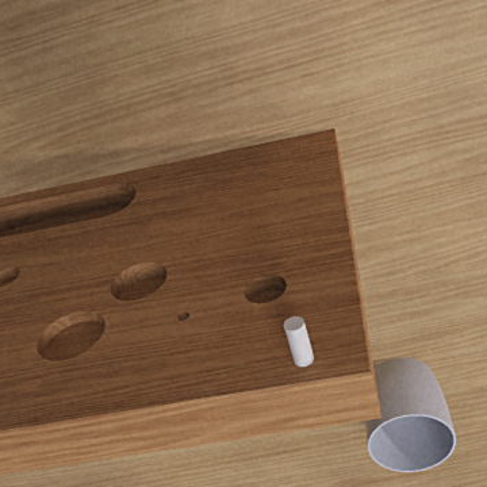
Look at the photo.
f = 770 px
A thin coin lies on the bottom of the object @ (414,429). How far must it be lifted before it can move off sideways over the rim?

4 cm

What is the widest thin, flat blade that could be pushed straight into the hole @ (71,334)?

3 cm

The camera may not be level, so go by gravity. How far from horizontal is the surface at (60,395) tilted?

90°

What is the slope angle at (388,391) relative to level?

87°

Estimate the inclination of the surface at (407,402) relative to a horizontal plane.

89°

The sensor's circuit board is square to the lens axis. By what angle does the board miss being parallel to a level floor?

36°

